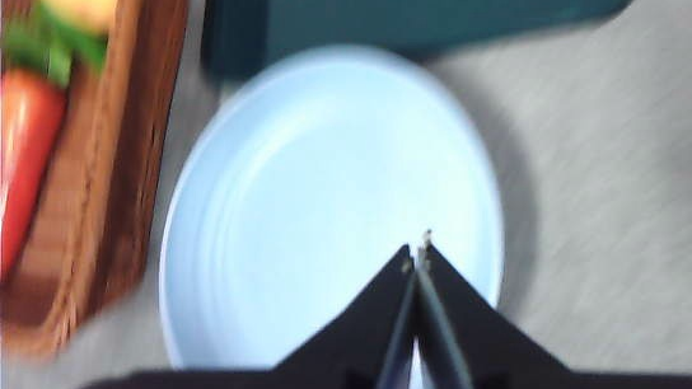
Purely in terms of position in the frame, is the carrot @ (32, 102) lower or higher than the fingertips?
The carrot @ (32, 102) is higher in the frame.
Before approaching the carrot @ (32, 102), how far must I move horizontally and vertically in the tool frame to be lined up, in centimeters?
Move 25.5 centimeters to the left and 3.8 centimeters down.
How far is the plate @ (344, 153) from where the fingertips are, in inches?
That's about 7.7 inches.
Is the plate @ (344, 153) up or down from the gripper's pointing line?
In the gripper frame, the vertical direction toward the plate @ (344, 153) is down.
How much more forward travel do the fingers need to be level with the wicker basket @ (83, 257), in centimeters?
Roughly 15.6 centimeters.
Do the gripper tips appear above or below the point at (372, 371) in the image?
The gripper tips appear above the point at (372, 371) in the image.
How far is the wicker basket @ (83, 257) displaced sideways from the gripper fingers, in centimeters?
17.5 centimeters to the left, more or less.
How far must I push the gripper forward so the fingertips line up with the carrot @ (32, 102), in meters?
Roughly 0.263 meters.
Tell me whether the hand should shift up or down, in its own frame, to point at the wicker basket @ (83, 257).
Move the gripper down.
